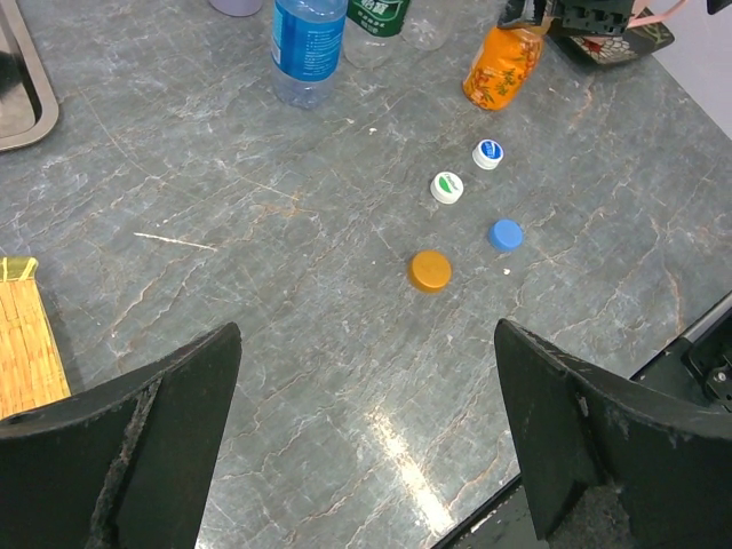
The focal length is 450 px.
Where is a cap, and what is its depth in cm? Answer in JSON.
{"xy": [504, 235], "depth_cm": 45.0}
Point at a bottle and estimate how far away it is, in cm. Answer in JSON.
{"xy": [305, 25], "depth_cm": 36.9}
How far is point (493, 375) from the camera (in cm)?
39.8
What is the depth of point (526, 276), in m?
0.45
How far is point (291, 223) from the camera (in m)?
0.41
